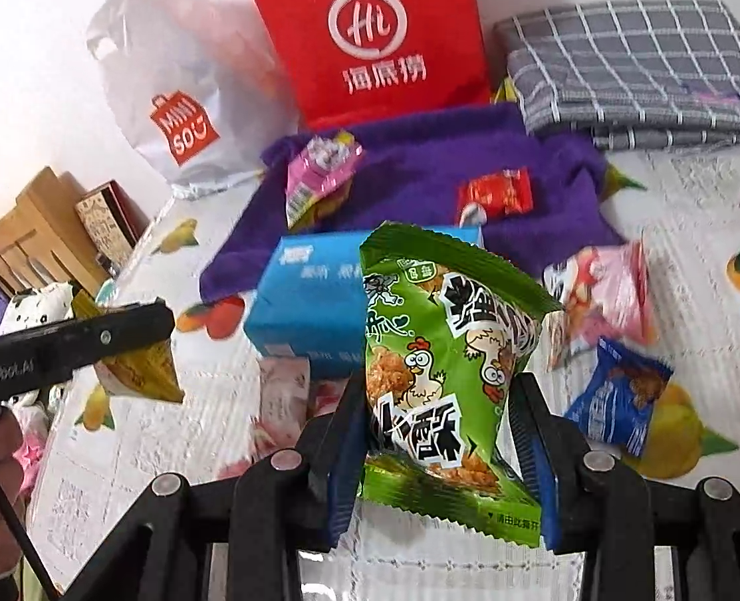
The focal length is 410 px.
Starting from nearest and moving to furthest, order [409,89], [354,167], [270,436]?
[270,436], [354,167], [409,89]

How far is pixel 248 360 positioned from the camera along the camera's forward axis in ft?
1.069

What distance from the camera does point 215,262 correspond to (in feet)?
1.218

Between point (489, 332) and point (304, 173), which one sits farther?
point (304, 173)

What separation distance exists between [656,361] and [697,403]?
0.042 metres

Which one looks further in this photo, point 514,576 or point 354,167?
point 354,167

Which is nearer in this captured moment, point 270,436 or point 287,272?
point 270,436

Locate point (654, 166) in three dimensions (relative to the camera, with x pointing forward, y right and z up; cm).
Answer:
(30.5, 26.7, 12.8)

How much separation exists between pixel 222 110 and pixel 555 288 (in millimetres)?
422

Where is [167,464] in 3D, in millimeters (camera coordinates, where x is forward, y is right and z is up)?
(284, -168, -131)

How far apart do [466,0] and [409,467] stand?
409mm

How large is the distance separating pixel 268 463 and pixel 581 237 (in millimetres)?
250

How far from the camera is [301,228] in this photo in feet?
1.264

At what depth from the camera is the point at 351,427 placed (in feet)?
0.316

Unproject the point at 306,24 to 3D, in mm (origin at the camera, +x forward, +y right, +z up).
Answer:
(364, -81, 291)

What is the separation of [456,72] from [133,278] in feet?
1.532

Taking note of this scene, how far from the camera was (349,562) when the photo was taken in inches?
7.94

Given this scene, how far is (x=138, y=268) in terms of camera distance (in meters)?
0.489

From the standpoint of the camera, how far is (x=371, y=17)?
1.141ft

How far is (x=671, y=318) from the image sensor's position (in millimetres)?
220

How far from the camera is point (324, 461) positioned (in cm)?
8.3

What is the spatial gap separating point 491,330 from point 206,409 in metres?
0.276

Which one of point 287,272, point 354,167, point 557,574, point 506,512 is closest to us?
point 506,512
